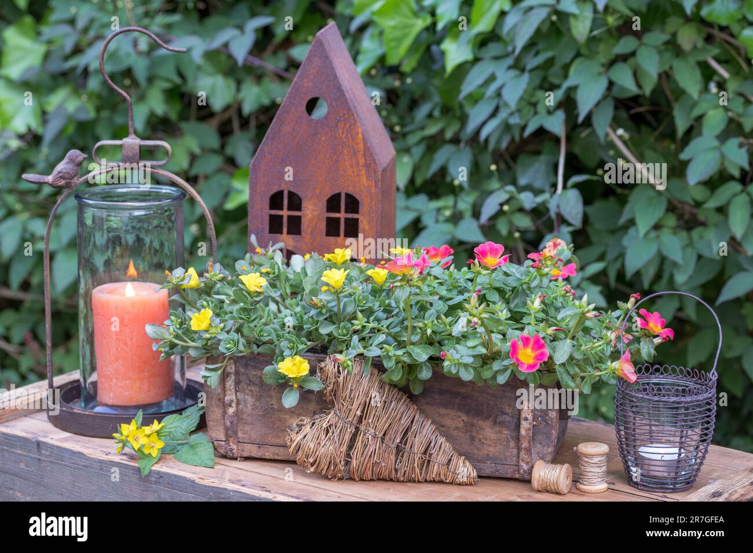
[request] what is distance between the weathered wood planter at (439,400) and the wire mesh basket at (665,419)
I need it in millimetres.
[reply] 187 millimetres.
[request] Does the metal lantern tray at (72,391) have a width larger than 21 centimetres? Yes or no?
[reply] No.
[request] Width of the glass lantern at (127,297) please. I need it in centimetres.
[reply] 9.1 centimetres.
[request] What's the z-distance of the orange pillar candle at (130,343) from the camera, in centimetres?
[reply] 115.2 centimetres.
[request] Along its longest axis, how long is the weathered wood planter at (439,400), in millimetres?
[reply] 301 millimetres.
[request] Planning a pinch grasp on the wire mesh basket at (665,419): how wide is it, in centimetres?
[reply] 8.2 centimetres.
